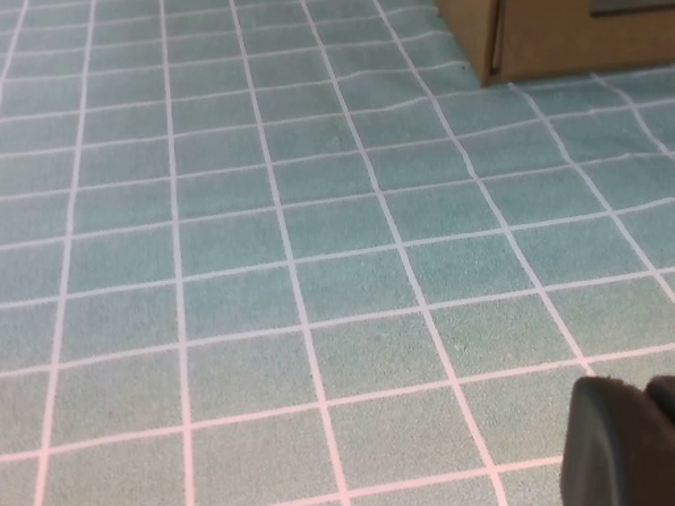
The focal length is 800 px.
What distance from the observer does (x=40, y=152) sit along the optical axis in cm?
38.6

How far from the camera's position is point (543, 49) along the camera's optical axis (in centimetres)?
38.6

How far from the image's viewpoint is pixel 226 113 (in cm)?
40.1

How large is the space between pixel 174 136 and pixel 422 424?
206mm

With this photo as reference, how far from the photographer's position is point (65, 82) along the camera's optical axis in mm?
437

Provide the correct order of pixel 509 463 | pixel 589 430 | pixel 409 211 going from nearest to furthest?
1. pixel 589 430
2. pixel 509 463
3. pixel 409 211

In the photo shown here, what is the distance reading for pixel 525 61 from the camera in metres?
0.389

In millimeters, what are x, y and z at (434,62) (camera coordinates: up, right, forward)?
(101, 51, 426)

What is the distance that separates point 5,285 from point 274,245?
105mm

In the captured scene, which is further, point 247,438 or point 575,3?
point 575,3

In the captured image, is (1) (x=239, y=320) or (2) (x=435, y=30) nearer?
(1) (x=239, y=320)

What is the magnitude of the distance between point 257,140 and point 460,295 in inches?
5.51

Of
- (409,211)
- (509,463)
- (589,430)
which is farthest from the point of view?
(409,211)

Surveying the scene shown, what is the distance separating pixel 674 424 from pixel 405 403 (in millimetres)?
159

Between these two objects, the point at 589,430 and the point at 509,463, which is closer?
the point at 589,430

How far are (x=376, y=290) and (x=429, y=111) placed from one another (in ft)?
0.420

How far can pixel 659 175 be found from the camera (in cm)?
33.8

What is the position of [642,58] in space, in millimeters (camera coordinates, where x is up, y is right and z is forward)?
(95, 149, 397)

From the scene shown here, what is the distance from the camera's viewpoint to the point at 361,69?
427 mm

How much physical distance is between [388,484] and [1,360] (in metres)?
0.144

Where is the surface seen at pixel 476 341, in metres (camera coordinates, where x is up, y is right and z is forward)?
(-0.031, 0.048, 0.275)

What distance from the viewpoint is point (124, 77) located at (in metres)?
0.438

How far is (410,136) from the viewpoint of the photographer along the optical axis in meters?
0.374
